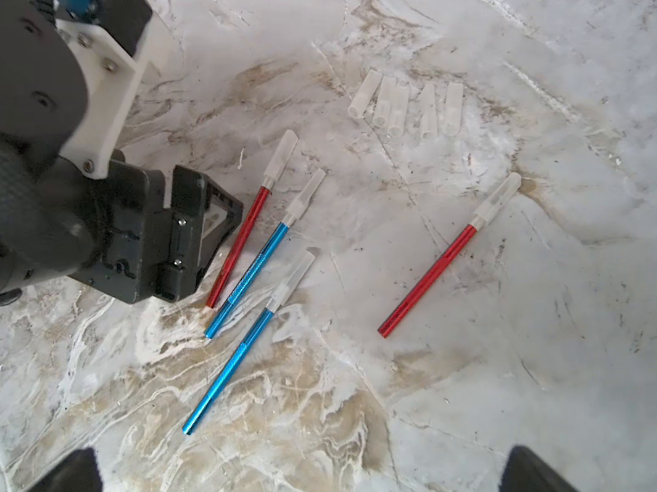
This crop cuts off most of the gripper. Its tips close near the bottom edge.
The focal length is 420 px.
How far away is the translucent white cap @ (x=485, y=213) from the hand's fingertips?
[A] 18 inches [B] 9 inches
B
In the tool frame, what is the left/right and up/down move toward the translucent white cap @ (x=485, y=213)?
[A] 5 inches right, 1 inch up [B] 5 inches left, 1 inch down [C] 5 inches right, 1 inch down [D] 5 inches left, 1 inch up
C
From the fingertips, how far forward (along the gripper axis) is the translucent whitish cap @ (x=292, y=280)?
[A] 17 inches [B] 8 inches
B
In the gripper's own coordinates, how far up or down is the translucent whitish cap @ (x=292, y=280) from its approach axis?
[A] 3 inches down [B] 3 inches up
A
